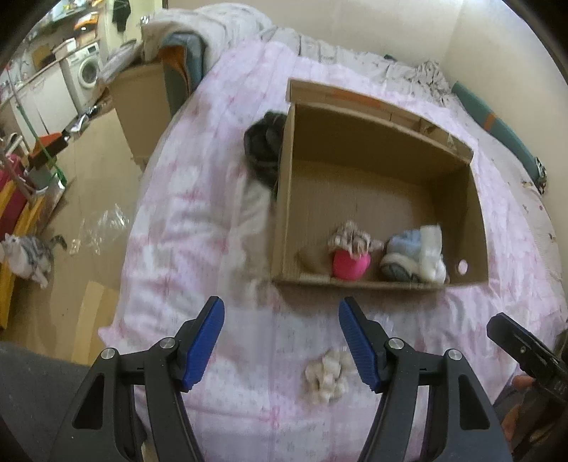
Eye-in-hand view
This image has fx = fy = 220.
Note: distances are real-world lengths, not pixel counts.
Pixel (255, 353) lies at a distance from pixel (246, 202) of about 19.7 centimetres.
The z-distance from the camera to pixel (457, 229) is 26.2 centimetres.
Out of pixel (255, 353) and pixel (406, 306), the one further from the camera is pixel (406, 306).
